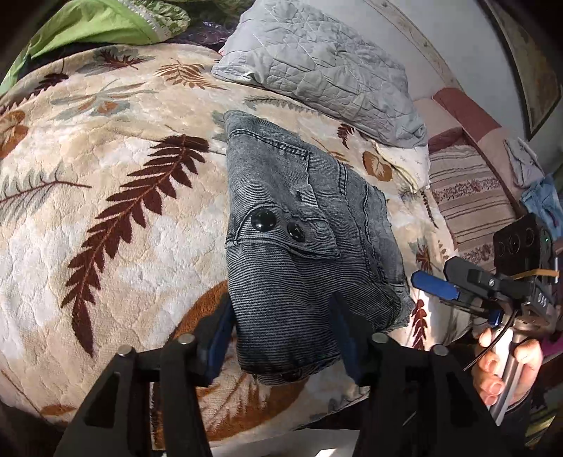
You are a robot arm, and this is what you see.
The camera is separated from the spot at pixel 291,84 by 15.2 in.
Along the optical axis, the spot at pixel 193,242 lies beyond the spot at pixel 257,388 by 1.0 in.
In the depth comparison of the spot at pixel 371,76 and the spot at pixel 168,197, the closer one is the spot at pixel 168,197.
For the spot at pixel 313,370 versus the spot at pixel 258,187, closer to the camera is the spot at pixel 313,370.
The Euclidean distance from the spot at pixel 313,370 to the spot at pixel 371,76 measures 25.2 in.
